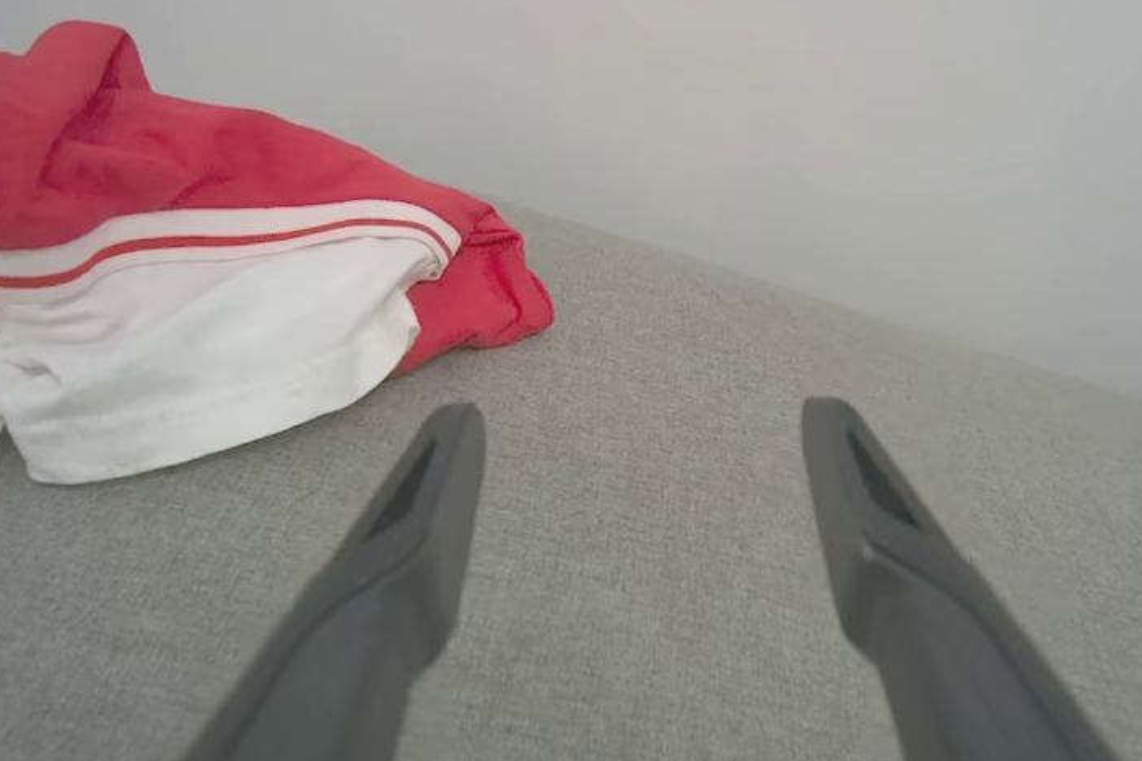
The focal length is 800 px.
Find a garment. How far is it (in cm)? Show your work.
Pixel: (155, 282)
Endpoints: (57, 484), (236, 110)
Span in pixels = sqrt((236 - 57)^2 + (484 - 110)^2) = 415 px
True span ≈ 13.4 cm
Depth = focal length * true span / span in pixels = 800 * 13.4 / 415 = 25.8 cm
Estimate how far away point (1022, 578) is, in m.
0.290
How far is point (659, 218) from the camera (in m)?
0.678
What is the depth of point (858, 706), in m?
0.230
